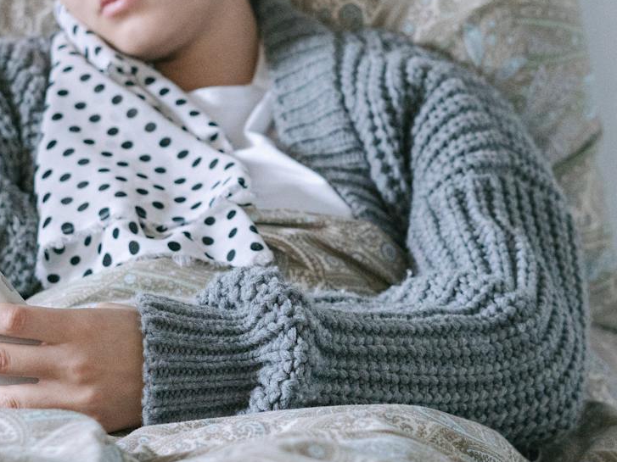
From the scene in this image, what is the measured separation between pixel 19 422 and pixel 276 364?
0.22 metres

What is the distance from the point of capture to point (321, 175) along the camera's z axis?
1.10 m

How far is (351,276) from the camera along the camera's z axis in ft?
3.39

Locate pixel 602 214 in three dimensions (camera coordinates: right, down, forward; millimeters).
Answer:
(275, -16, 1200)

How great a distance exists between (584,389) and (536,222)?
0.14 metres

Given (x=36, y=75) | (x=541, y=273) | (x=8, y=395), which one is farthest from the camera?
(x=36, y=75)

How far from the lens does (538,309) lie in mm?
935

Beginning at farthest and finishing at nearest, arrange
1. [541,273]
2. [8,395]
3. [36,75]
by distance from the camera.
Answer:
[36,75] > [541,273] > [8,395]

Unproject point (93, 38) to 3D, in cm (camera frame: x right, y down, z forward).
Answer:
(-19, -17, 114)

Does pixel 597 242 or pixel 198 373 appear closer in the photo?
pixel 198 373

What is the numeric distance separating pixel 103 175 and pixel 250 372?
29 cm

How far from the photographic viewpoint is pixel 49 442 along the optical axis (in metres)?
0.62

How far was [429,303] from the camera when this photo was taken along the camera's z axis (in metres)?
0.91

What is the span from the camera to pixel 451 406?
2.89ft

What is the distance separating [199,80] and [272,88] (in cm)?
7

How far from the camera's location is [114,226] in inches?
39.7

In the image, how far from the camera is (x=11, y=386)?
2.66 ft

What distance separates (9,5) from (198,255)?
376 mm

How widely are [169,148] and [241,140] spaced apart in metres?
0.08

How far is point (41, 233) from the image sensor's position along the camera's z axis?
1039mm

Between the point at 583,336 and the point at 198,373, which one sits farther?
the point at 583,336

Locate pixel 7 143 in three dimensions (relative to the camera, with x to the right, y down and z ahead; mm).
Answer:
(-261, -76, 1116)
